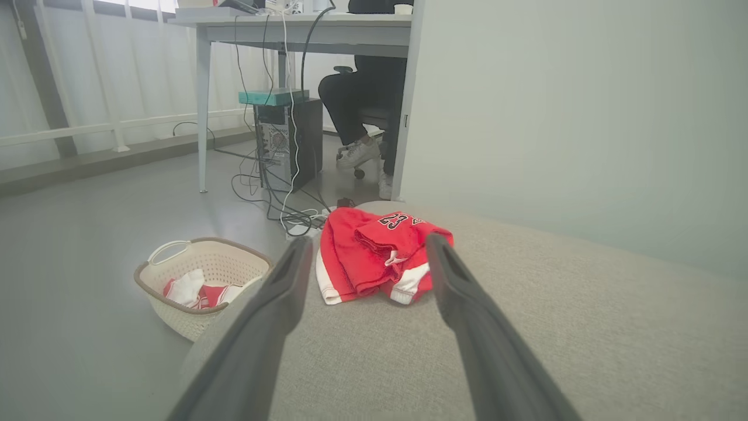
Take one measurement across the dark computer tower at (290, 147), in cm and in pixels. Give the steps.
Actual size ≈ 43.6 cm
Endpoints: (287, 104), (293, 190)
Apparent size = √((293 - 287)² + (190 - 104)²) = 86 px
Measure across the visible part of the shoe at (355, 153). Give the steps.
Actual size ≈ 28.8 cm
Endpoints: (337, 161), (377, 145)
Apparent size = √((377 - 337)² + (161 - 145)²) = 43 px
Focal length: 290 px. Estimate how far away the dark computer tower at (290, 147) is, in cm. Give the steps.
Distance from the camera = focal length × actual size / apparent size = 290 × 43.6 / 86 = 147.0 cm
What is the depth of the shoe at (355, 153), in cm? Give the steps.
Distance from the camera = focal length × actual size / apparent size = 290 × 28.8 / 43 = 194.2 cm
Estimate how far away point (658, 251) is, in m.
0.715
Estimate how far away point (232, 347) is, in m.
0.063
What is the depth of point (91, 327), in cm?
72.8
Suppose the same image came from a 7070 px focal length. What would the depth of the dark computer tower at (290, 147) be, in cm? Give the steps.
Distance from the camera = focal length × actual size / apparent size = 7070 × 43.6 / 86 = 3584.3 cm
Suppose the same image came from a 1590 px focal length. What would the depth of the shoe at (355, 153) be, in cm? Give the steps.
Distance from the camera = focal length × actual size / apparent size = 1590 × 28.8 / 43 = 1064.9 cm
